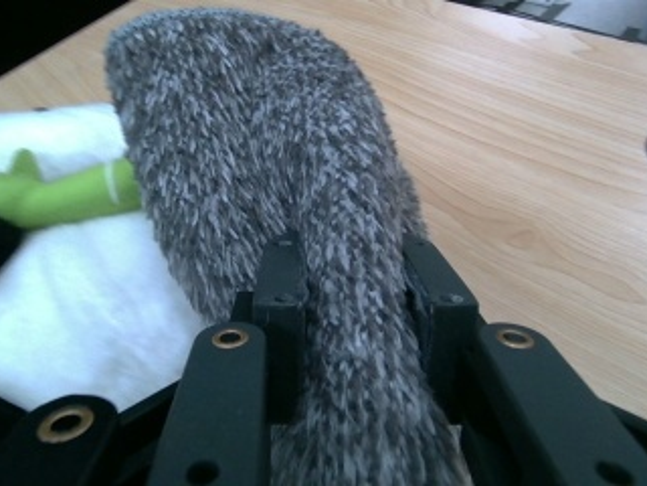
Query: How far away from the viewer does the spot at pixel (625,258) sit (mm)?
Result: About 215 mm.
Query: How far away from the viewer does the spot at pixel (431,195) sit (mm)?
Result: About 257 mm.
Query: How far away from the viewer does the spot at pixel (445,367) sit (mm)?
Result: About 80 mm.
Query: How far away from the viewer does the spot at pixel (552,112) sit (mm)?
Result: About 281 mm.
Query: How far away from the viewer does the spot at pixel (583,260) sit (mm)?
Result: About 218 mm.
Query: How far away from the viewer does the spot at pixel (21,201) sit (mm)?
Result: About 140 mm.
